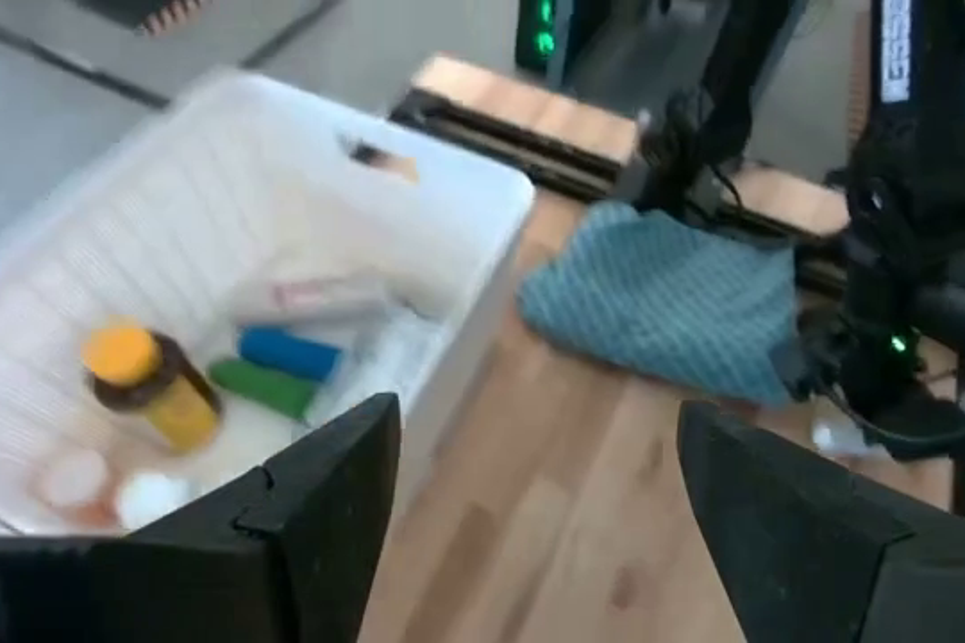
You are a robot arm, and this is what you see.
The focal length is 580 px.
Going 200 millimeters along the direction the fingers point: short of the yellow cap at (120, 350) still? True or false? true
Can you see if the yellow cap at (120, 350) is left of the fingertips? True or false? true
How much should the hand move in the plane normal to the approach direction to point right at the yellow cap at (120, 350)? 298 millimeters to the left; 112 millimeters down
